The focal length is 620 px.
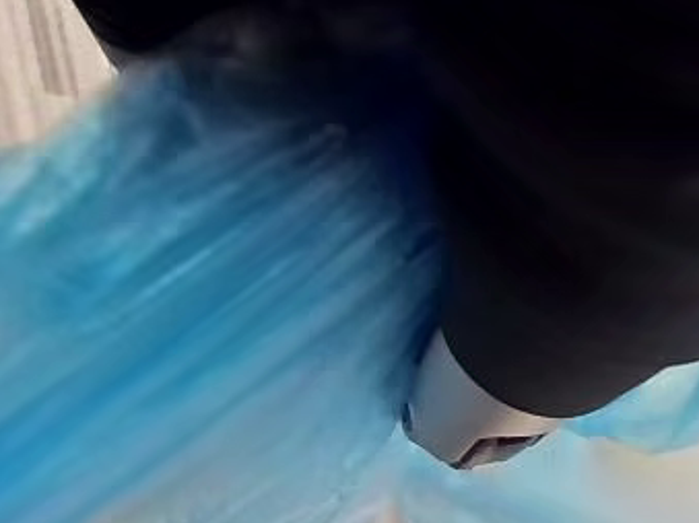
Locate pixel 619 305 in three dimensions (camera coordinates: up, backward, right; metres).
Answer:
(-0.004, -0.059, 0.027)

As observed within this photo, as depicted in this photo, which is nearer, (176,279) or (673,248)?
(673,248)

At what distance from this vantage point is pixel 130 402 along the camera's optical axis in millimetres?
115

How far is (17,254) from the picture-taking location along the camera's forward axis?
114 millimetres

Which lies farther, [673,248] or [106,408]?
[106,408]

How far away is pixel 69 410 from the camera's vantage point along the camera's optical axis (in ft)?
0.379

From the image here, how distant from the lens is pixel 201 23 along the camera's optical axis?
74mm

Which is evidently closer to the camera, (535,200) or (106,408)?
(535,200)

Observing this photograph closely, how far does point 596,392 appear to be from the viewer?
0.074 m

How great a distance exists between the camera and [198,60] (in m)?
0.089

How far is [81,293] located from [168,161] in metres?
0.028

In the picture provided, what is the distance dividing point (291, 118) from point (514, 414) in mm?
53

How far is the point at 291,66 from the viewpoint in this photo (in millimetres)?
87

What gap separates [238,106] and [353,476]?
0.079 metres

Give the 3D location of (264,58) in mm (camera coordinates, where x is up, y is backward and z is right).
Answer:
(25, -86, -10)

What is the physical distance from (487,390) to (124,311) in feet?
0.210

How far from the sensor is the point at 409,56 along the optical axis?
0.223ft

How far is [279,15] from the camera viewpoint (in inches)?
2.78

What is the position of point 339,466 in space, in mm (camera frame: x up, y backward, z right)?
(-43, -129, -2)

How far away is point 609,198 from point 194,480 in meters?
0.102
